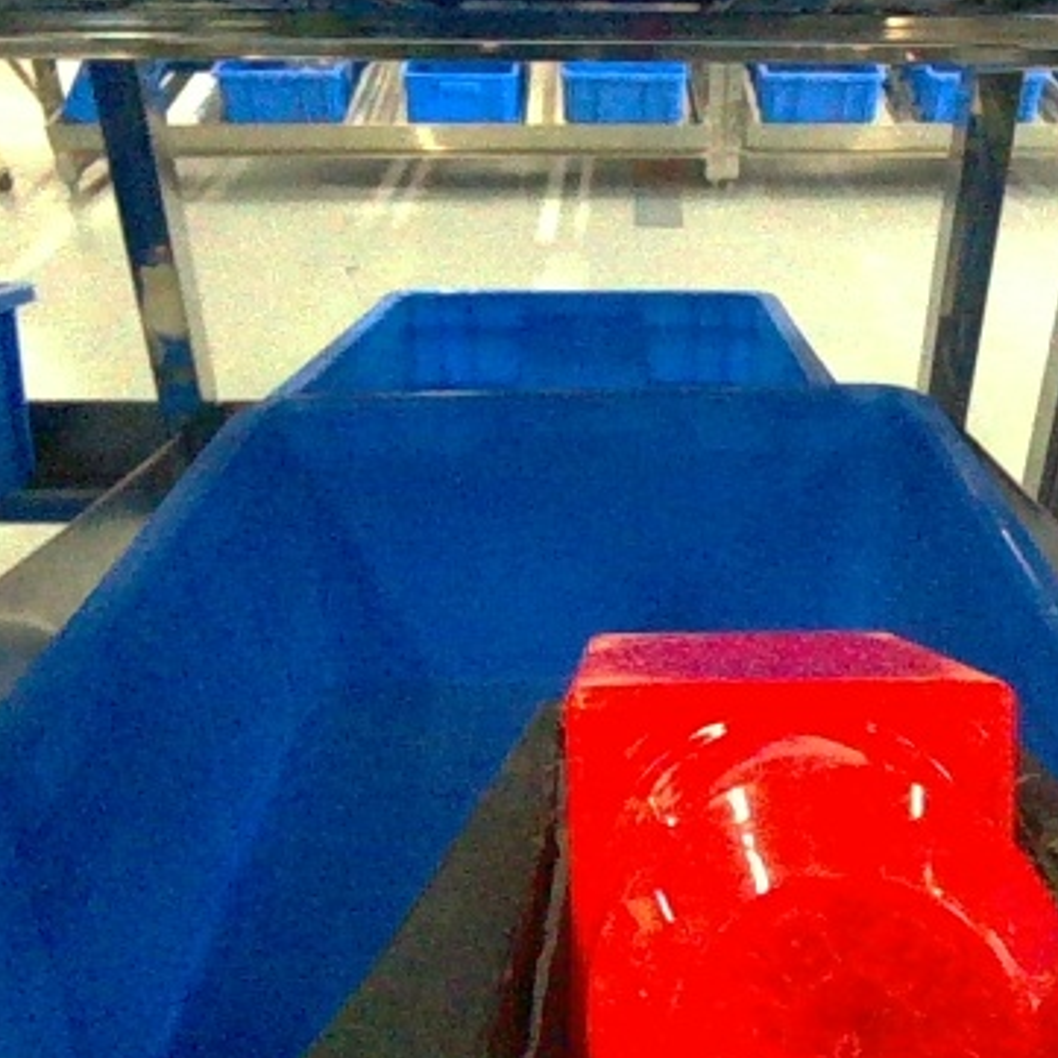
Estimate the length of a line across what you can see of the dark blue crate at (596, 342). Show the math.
Real size ≈ 33.8 cm
Opposite edges: (335, 342), (804, 342)
Size in the image = 804 - 335 = 469 px
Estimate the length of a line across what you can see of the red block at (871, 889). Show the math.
Real size ≈ 2.9 cm
Opposite edges: (572, 889), (1044, 889)
Size in the image = 1044 - 572 = 472 px
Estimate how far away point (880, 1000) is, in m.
0.064
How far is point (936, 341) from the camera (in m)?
1.017
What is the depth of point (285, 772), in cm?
54.9
